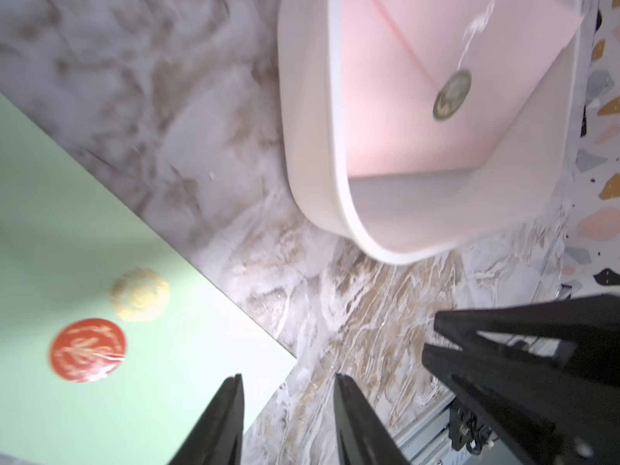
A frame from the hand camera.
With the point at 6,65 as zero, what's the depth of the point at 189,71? about 3.4 centimetres
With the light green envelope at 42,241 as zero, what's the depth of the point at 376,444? about -3.7 centimetres
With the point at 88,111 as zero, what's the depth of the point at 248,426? about 6.4 centimetres
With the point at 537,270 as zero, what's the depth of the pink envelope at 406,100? about -25.7 centimetres
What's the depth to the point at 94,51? about 10.2 centimetres
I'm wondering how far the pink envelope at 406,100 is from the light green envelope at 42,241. about 19.9 centimetres
